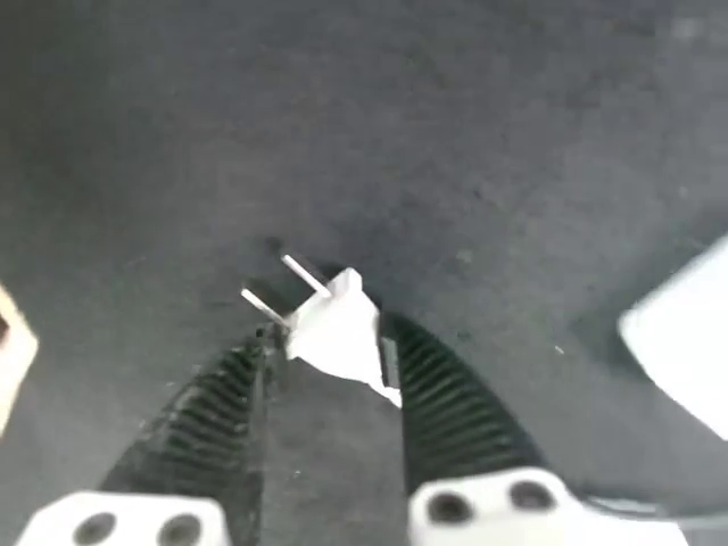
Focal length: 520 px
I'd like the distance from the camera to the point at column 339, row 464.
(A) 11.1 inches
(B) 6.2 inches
B

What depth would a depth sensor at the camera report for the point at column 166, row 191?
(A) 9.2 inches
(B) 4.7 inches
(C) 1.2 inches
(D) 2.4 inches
B

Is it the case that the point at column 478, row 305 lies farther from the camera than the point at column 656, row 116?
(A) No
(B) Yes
B

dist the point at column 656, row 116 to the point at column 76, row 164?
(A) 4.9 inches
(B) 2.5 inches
A

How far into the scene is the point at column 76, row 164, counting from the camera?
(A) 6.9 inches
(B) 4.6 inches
B

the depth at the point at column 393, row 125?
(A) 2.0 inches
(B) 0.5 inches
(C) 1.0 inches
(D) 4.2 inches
D

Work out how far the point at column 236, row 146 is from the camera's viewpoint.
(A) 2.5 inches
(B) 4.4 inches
B

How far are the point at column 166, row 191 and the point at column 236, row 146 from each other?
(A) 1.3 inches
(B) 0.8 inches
B

